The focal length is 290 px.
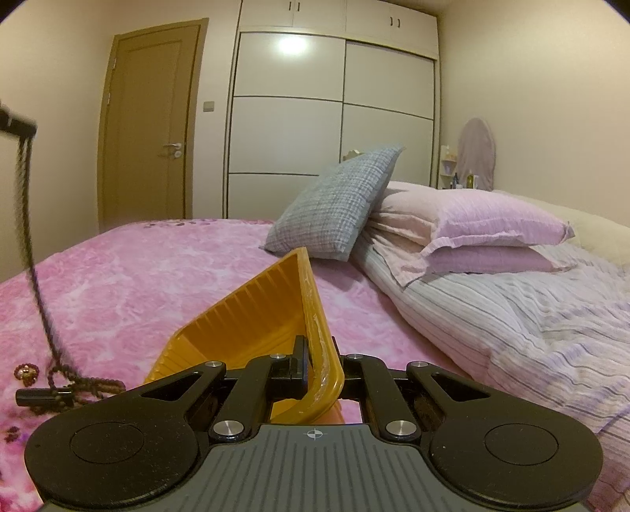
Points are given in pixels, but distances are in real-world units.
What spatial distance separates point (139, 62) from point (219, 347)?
2.621 metres

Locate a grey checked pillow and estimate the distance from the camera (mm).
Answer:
(334, 204), 704 mm

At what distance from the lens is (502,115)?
1459 mm

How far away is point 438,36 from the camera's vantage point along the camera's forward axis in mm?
1914

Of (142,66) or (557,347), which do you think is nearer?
(557,347)

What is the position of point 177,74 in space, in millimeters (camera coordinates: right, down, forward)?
(-1083, -1564, 1758)

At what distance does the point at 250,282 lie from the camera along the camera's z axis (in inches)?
12.52

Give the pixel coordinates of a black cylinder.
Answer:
(43, 396)

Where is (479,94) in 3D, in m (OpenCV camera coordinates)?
(1.224, -1.314, 1.628)

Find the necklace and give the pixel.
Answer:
(25, 226)

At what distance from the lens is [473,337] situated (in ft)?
0.991

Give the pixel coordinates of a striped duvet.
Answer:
[512, 315]

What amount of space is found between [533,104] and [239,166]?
2.108m

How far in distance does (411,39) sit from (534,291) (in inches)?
104.67

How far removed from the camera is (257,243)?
99.6 cm

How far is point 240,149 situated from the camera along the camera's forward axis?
2.065 meters

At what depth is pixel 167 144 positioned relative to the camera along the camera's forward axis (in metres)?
1.925

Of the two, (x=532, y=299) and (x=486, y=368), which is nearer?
(x=486, y=368)

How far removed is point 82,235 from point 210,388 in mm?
2519

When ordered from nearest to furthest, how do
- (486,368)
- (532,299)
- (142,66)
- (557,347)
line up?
(557,347) < (486,368) < (532,299) < (142,66)

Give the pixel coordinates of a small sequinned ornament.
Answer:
(25, 372)

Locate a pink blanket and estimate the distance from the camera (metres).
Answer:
[157, 283], 0.603 metres

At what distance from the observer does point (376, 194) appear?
2.418 feet
